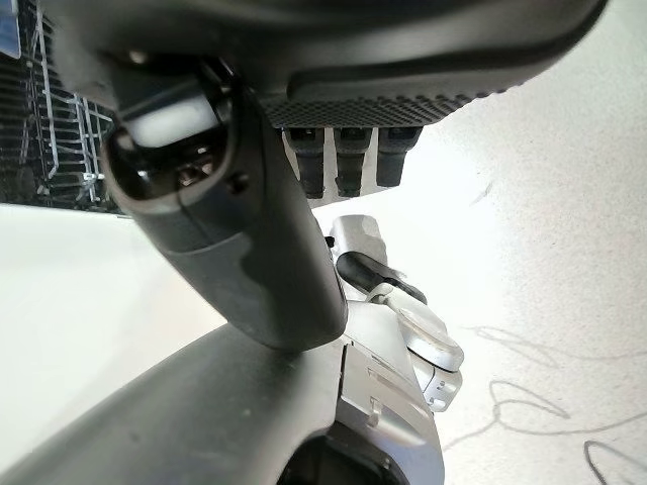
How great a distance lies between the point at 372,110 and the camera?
0.077m

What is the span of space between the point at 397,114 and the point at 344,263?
547 mm

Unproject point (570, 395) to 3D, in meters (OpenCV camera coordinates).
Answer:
(0.481, 0.274, 0.597)

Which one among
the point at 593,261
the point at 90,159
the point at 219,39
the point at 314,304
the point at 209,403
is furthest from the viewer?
the point at 593,261

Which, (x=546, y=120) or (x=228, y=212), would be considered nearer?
(x=228, y=212)

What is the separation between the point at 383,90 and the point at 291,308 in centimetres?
6.3

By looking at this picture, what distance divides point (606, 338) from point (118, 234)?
855mm

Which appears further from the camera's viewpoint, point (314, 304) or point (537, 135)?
point (537, 135)

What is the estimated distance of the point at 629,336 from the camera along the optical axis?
0.568 meters

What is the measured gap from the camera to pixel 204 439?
0.226 feet

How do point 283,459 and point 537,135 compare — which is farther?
point 537,135

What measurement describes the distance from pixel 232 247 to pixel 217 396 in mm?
42

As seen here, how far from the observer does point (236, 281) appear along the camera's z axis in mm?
73

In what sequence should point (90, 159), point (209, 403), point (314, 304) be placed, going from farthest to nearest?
point (90, 159)
point (314, 304)
point (209, 403)

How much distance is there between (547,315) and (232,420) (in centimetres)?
70.4

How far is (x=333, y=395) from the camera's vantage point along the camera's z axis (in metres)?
0.126

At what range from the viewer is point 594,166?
576 millimetres

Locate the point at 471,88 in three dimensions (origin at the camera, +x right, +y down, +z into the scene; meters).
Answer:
(0.030, -0.033, 0.061)

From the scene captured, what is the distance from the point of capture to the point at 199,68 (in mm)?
47

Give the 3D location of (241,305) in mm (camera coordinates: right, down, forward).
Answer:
(-22, 14, 83)

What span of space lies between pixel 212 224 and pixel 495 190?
2.240ft

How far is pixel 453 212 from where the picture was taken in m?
0.639

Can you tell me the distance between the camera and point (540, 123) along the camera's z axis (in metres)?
0.598
